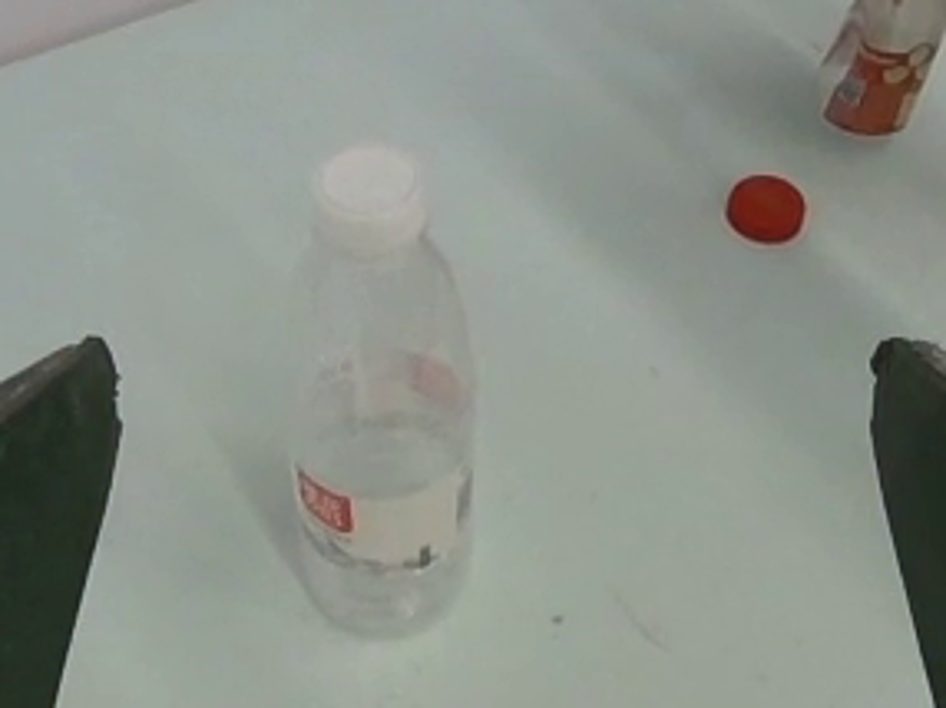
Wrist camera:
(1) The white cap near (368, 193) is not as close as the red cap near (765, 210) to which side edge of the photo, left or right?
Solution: Right.
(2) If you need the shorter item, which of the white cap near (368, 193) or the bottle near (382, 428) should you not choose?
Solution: The bottle.
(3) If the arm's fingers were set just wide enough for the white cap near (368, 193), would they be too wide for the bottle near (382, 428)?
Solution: No.
